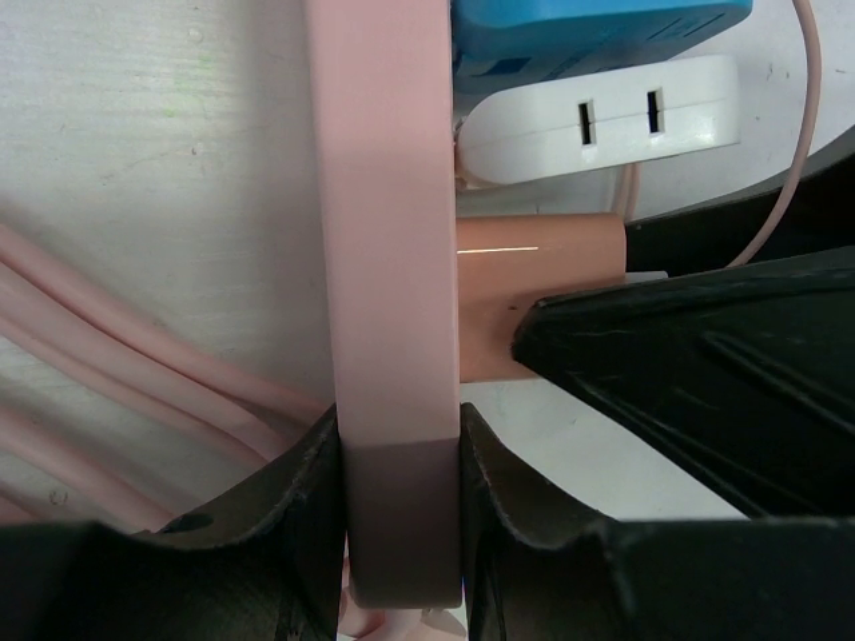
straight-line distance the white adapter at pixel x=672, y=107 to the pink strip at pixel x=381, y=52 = 52 mm.
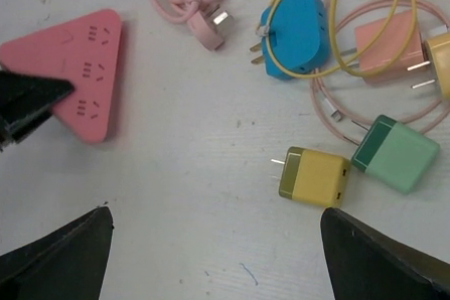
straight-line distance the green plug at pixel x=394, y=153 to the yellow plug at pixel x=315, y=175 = 57 mm.
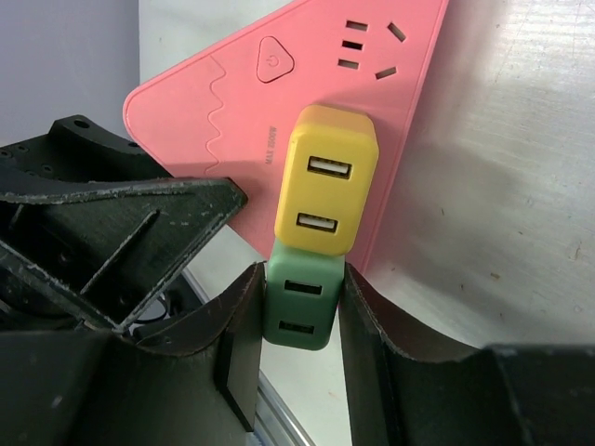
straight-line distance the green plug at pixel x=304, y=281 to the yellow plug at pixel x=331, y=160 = 42 mm.
